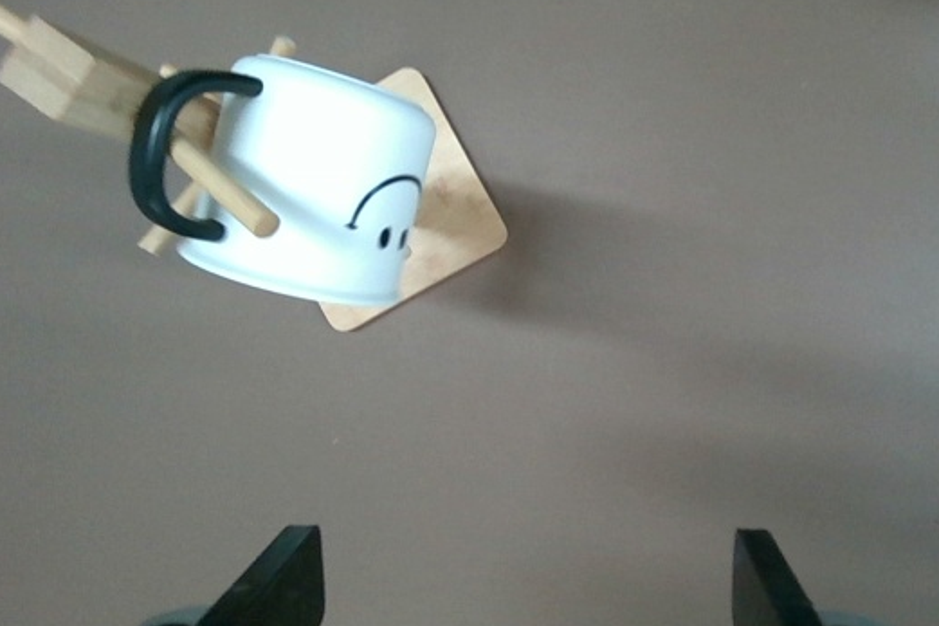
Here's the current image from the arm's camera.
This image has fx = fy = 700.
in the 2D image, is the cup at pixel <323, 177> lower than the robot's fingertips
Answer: no
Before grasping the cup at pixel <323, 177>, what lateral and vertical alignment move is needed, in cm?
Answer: 8.8 cm left, then 10.1 cm up
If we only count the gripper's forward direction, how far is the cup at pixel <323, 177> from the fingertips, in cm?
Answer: around 12.1 cm
